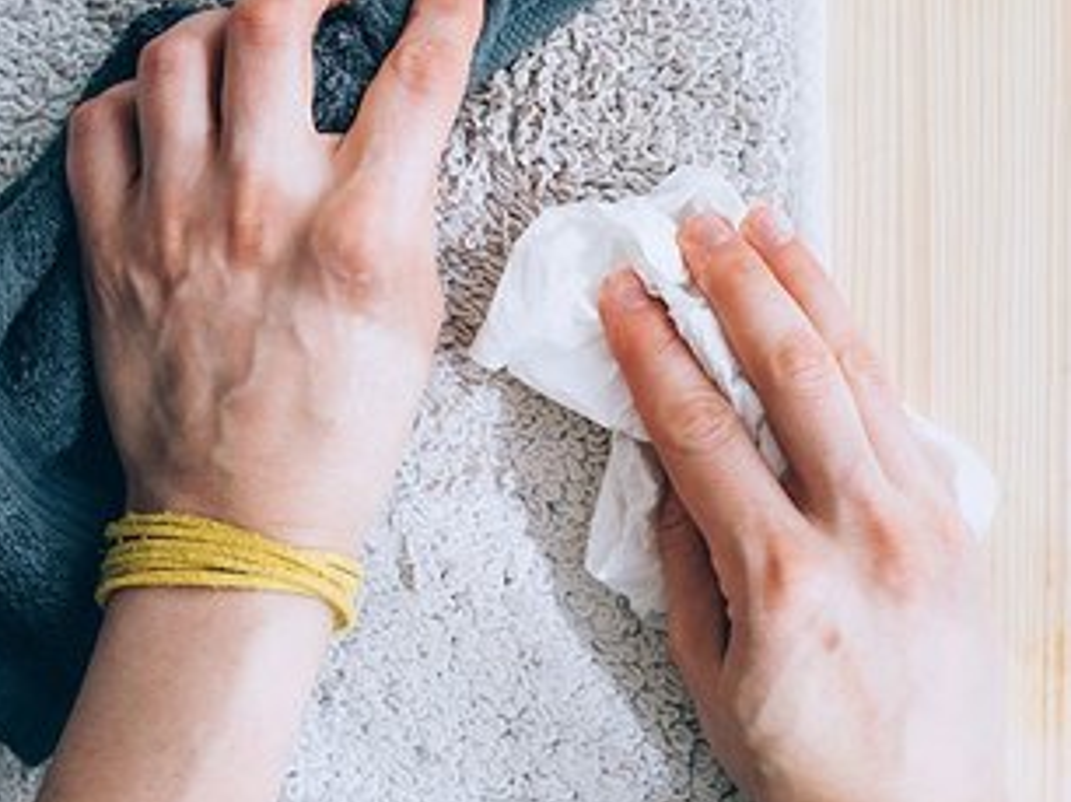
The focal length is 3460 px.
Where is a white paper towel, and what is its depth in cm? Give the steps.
Location: (593, 379)
Endpoints: (516, 246), (978, 534)
Size in the image = sqrt((978 - 516)^2 + (534 - 246)^2) = 544 px
True size: about 14.0 cm
Distance from the camera = focal length * true size / size in the image = 3460 * 14.0 / 544 = 89.0 cm
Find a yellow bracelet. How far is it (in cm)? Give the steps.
Location: (225, 562)
Endpoints: (110, 544), (358, 583)
Size in the image = sqrt((358 - 110)^2 + (583 - 544)^2) = 251 px
True size: about 6.2 cm
Distance from the camera = focal length * true size / size in the image = 3460 * 6.2 / 251 = 85.5 cm
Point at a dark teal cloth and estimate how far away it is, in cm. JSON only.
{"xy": [8, 323], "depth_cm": 87.1}
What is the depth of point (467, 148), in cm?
90.6
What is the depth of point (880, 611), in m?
0.87
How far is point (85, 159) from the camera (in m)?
0.88
